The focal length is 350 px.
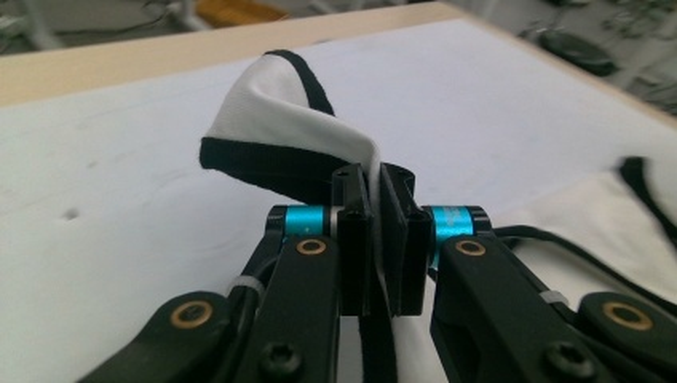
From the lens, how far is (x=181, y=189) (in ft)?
0.588

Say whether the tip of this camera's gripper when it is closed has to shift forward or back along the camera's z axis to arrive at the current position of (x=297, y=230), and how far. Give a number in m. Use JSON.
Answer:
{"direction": "back", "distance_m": 0.025}

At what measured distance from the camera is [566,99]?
380 millimetres

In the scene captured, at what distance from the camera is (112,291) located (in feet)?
0.450

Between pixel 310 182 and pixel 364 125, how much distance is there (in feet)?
0.464

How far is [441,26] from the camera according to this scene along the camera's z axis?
1.479ft

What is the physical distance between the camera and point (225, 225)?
0.170 meters

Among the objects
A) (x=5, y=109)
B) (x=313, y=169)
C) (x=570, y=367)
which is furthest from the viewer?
(x=5, y=109)

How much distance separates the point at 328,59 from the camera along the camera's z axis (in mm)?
314

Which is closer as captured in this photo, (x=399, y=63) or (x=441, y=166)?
(x=441, y=166)

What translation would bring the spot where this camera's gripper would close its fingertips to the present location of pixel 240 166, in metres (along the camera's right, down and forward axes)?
(-0.044, -0.016, 0.007)

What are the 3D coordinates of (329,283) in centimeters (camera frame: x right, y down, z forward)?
(-0.2, 1.7, 6.3)

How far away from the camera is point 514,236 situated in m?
0.204

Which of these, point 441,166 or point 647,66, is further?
point 647,66

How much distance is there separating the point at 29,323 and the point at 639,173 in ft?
1.317

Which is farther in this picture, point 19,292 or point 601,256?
point 601,256

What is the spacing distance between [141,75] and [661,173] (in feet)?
1.442

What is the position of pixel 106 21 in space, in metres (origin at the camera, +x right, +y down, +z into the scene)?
(-1.026, -0.751, 1.516)

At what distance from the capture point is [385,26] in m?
0.409

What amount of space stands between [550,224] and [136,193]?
0.245 metres

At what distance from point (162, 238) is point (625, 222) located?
0.972 ft

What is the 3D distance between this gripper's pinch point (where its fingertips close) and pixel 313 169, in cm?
2.5

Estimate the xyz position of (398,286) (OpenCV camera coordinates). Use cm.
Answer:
(1.5, 2.4, 8.7)

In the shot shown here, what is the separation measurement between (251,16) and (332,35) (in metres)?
1.619

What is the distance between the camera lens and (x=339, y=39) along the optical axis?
0.351m

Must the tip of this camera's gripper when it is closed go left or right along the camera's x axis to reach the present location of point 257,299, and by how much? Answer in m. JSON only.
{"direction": "left", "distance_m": 0.025}

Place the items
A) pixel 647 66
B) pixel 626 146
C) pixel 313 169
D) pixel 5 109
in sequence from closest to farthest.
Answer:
1. pixel 313 169
2. pixel 5 109
3. pixel 626 146
4. pixel 647 66
